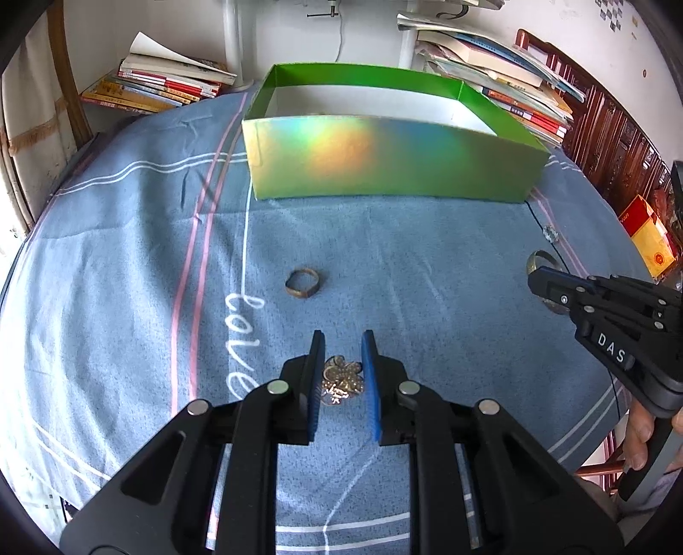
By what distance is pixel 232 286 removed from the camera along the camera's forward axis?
0.525 ft

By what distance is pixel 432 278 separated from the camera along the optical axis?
0.17m

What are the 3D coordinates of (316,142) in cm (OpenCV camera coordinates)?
(-1.7, -8.9, 16.6)

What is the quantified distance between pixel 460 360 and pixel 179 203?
25.5 centimetres

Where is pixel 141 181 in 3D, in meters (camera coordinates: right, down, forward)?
(-0.218, -0.098, 0.212)

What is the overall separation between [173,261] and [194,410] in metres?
0.14

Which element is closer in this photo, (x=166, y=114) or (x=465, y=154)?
(x=465, y=154)

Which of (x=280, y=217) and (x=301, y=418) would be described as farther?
(x=280, y=217)

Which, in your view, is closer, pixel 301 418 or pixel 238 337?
pixel 301 418

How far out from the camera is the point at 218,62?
377mm

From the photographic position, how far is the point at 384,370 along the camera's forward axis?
0.292ft

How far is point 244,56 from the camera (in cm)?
39.6

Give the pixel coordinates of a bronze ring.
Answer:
(302, 283)

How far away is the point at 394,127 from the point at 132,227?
232 mm

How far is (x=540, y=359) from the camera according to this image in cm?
13.9

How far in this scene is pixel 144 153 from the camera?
0.25 m

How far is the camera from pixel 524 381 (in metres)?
0.13

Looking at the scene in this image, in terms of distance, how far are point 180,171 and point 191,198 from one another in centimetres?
6.0
